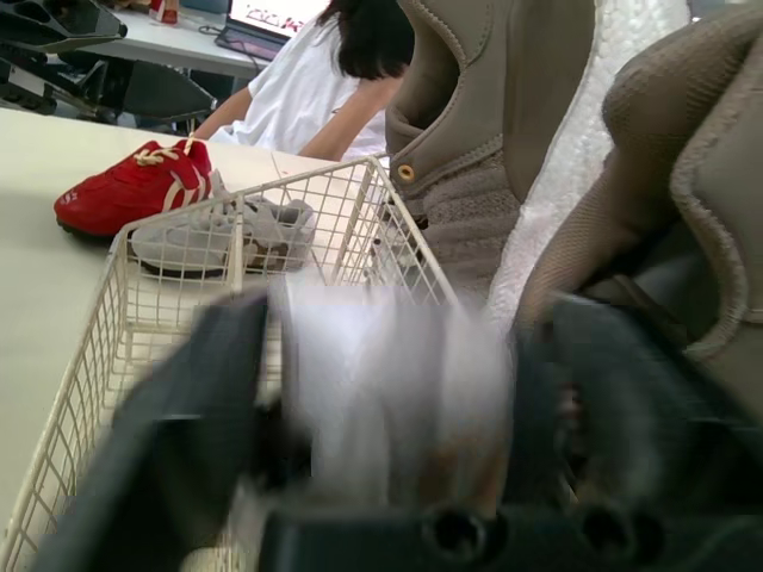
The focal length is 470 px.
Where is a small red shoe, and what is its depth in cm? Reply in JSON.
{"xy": [137, 185], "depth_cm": 43.2}
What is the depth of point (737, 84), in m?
0.070
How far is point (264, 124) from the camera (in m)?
0.915
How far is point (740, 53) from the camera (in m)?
0.071
